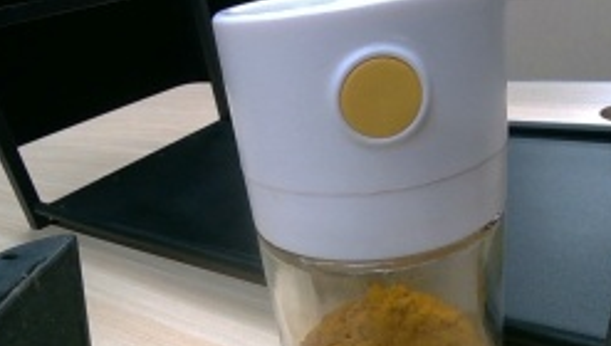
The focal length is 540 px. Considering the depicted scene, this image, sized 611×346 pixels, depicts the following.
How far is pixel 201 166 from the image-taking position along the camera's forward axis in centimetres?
42.2

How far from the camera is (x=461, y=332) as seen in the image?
13.0cm

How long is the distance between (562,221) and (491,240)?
0.175 meters

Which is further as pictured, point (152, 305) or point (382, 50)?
point (152, 305)

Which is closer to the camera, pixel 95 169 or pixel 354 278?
pixel 354 278

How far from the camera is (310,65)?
103 millimetres

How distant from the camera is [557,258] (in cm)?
24.8

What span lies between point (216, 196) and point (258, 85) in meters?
0.260

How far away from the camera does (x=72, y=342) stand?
0.085 m

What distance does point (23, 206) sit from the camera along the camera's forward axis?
37.2 cm

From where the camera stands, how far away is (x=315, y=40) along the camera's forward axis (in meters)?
0.101

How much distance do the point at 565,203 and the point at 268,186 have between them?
230mm

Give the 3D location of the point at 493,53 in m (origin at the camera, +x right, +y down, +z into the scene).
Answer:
(0.038, -0.024, 0.112)

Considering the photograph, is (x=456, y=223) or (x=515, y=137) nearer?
(x=456, y=223)

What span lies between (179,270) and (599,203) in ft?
0.757

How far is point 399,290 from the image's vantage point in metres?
0.121

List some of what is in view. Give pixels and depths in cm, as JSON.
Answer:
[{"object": "shaker", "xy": [377, 240], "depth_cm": 11.5}]

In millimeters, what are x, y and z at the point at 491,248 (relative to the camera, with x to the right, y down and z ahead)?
(44, 18, 128)
